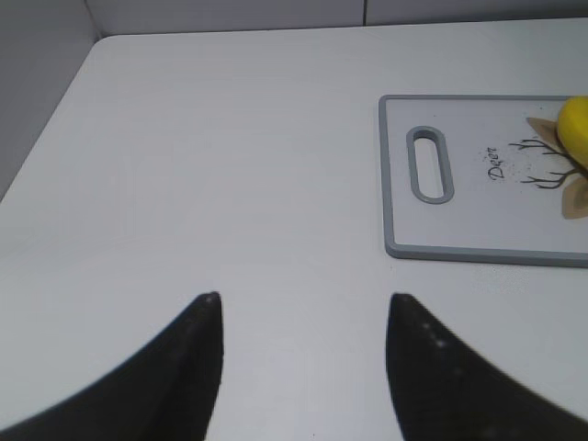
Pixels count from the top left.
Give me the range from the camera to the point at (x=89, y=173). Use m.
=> Approximately 0.498 metres.
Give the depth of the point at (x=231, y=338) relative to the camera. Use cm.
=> The camera is 36.6 centimetres from the point at (x=231, y=338).
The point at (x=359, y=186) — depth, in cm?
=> It's roughly 46.3 centimetres from the lens.
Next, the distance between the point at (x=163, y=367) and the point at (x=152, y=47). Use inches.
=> I get 25.9 inches.
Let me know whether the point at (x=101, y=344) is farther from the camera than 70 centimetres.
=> Nope.
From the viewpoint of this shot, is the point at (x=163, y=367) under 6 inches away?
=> Yep.
